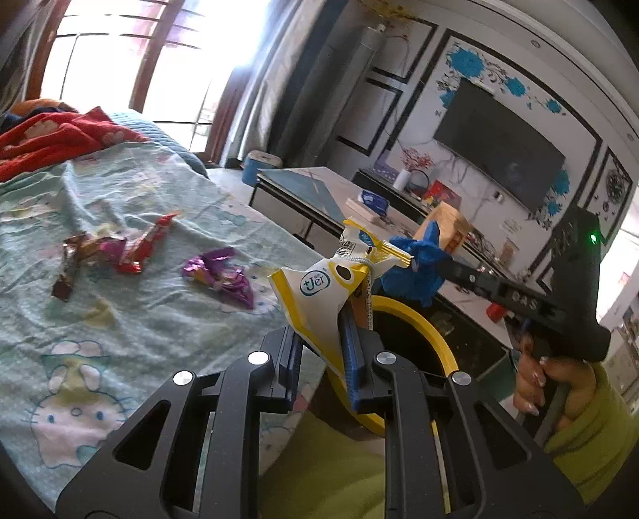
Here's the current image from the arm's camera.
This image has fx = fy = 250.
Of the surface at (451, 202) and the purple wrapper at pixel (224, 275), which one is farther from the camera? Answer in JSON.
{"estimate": "surface at (451, 202)"}
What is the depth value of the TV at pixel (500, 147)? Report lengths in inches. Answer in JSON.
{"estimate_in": 64.9}
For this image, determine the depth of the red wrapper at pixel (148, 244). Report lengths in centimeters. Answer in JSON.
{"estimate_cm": 22.1}
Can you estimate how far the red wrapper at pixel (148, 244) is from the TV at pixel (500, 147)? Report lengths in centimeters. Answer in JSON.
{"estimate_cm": 252.3}
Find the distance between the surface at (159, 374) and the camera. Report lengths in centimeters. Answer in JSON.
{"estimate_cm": 14.3}
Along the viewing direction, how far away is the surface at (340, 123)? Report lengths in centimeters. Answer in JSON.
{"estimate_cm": 224.3}
